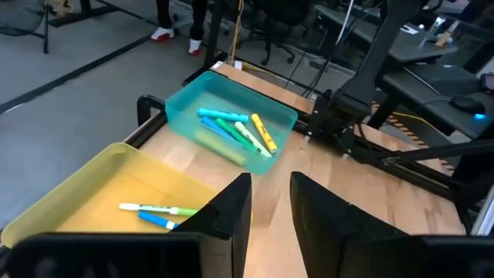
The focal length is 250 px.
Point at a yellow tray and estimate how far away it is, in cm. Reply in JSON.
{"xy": [122, 177], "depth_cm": 43.6}
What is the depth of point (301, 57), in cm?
289.4
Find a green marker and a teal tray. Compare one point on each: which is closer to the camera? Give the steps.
Green marker: at (175, 211), depth ≈ 41.0 cm
Teal tray: at (213, 93), depth ≈ 66.2 cm
Comparison: 41.0 < 66.2
Closer to the camera: green marker
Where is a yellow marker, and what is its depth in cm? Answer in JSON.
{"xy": [265, 134], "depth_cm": 59.3}
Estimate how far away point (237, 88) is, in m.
0.64
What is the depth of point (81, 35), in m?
2.10
